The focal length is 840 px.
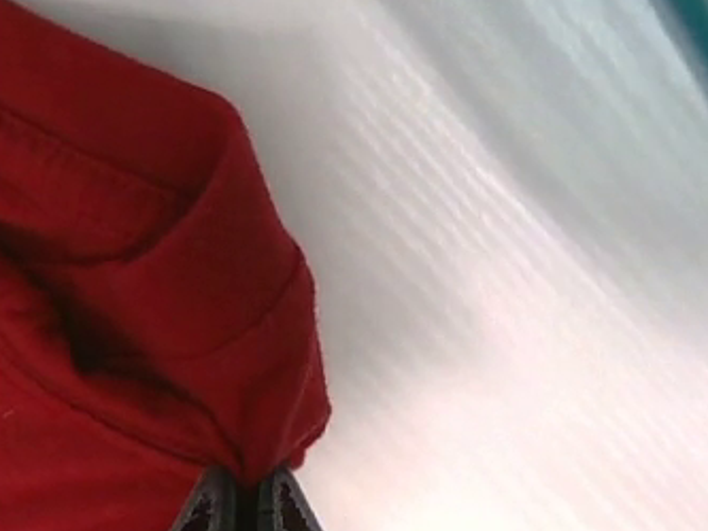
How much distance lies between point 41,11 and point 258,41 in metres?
0.036

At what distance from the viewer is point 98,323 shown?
0.474ft

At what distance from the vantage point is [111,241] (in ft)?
0.456

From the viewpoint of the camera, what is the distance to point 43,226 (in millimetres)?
139

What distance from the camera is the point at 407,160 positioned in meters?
0.144

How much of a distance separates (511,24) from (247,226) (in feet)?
0.170

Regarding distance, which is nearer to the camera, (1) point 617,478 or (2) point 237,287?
(2) point 237,287

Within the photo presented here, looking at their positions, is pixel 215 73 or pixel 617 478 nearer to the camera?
pixel 215 73

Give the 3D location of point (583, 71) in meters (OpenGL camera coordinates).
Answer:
(0.036, 0.030, -0.139)

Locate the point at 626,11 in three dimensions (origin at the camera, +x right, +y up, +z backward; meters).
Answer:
(0.041, 0.038, -0.136)

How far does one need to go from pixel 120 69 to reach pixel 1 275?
0.042 m

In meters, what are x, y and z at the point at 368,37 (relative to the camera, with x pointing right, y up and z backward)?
(0.002, 0.036, -0.137)

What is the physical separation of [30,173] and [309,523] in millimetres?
74

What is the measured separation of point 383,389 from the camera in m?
0.160

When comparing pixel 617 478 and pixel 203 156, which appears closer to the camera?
pixel 203 156

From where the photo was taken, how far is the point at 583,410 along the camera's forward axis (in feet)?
0.529

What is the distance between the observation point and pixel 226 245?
0.140m

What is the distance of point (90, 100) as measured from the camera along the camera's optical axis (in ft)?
0.448

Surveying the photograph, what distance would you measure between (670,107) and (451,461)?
0.075m

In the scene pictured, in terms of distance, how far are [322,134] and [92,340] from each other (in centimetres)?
5.5

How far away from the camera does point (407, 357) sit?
0.516 ft
